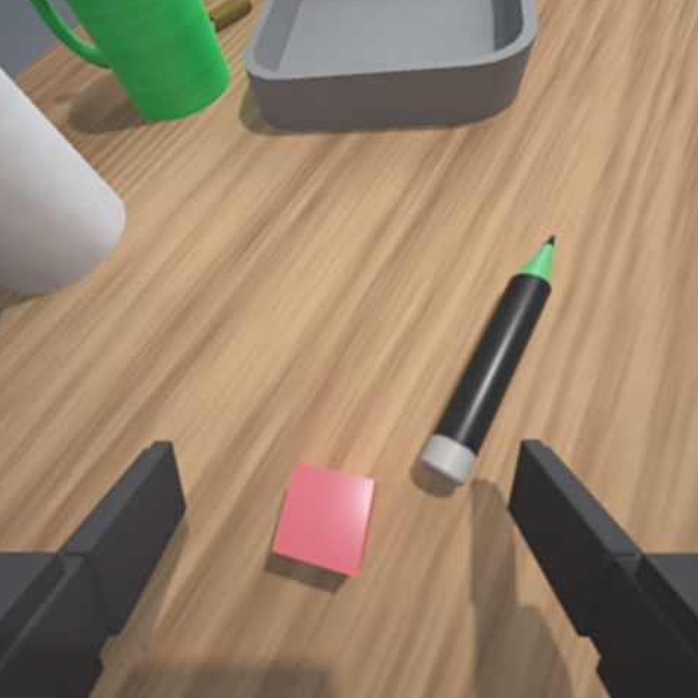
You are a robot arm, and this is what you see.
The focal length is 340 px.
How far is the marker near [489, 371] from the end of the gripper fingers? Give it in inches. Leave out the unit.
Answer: 2.3
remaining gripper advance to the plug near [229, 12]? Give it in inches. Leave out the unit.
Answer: 10.1
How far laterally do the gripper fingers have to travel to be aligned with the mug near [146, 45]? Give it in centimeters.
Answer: 11.2 left
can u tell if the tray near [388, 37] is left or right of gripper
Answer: right
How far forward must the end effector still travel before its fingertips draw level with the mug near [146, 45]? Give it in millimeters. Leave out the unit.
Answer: 158
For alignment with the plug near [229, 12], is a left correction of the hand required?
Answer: Yes.
